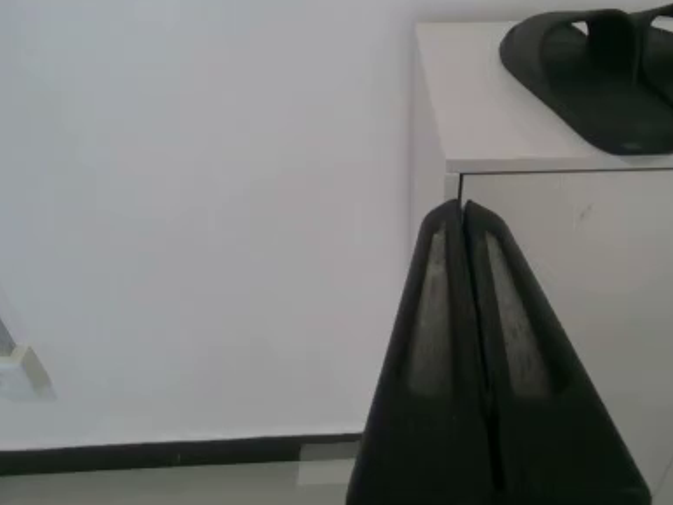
<question>Camera distance of the spot at x=70, y=415?</question>
<answer>0.878m</answer>
<question>Say the depth of the spot at x=273, y=69.</question>
<answer>0.554m</answer>
<question>Could you estimate how far the spot at x=264, y=442 is from the camera?</question>
<answer>0.903m</answer>
